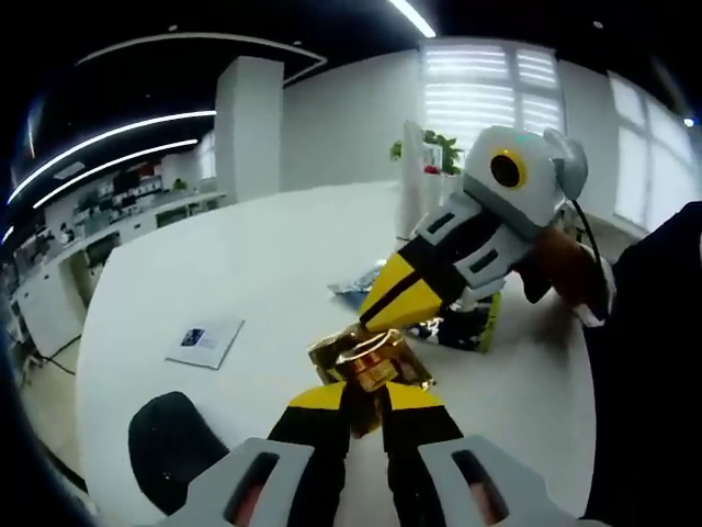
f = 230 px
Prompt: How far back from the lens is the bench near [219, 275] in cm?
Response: 27.3 cm

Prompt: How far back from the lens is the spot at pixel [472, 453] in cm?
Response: 4.8 cm

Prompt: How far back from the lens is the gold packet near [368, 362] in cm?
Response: 11.8 cm

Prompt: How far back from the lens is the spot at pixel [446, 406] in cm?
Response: 11.8 cm

